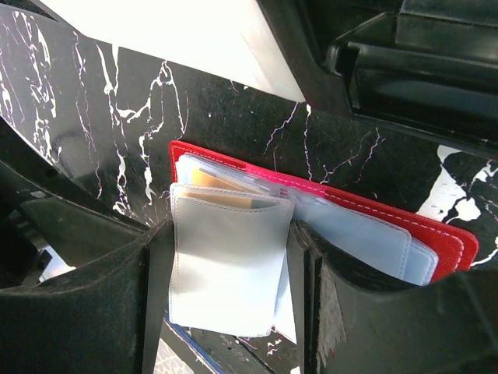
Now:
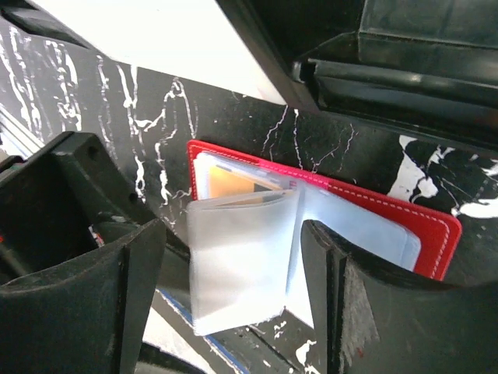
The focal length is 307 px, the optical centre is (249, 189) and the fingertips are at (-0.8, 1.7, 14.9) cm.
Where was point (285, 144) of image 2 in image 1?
[293, 147]
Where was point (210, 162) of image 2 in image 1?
[193, 165]
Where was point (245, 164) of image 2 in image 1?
[235, 170]
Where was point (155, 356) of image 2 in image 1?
out of view
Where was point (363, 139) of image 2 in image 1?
[391, 146]
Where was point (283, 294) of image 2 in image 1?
[271, 313]
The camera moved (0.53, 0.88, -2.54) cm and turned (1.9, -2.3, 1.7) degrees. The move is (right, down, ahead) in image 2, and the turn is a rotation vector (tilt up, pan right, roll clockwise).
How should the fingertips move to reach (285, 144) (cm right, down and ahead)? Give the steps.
Same point in image 1: (293, 147)
Lens distortion: small
With the camera's turn undone = (293, 147) rotated by (-1.9, 2.3, -1.7) degrees = (304, 156)
Parallax in x = 304 − 285 = 19 px
Pixels from centre = 304 − 249 = 55 px
Depth = (focal length × move right − pixels from centre × move ahead) / parallax = (307 × 0.53 − 55 × (-2.54)) / 19 = (162.71 − (-139.7)) / 19 = 302.41 / 19 = 15.9 cm
Right of the camera = (x − centre x) × depth / focal length = (285 − 249) × 15.9 / 307 = 1.9 cm
Down from the camera = (y − centre y) × depth / focal length = (144 − 189) × 15.9 / 307 = -2.3 cm
From the fingertips = (right, down, depth) − fingertips = (1.9, -2.3, 15.9) − (-0.8, 1.7, 14.9) = (2.7, -4.0, 1.0) cm
If I closed now, would that point be between the fingertips? no
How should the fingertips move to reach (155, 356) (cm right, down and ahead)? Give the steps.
Same point in image 1: out of view, so can't triangulate
Depth ≈ 13.1 cm
Right of the camera = (x − centre x) × depth / focal length = (155 − 249) × 13.1 / 307 = -4.0 cm
Down from the camera = (y − centre y) × depth / focal length = (356 − 189) × 13.1 / 307 = 7.1 cm
From the fingertips = (right, down, depth) − fingertips = (-4.0, 7.1, 13.1) − (-0.8, 1.7, 14.9) = (-3.2, 5.4, -1.8) cm
If I closed now, would that point be between the fingertips? no
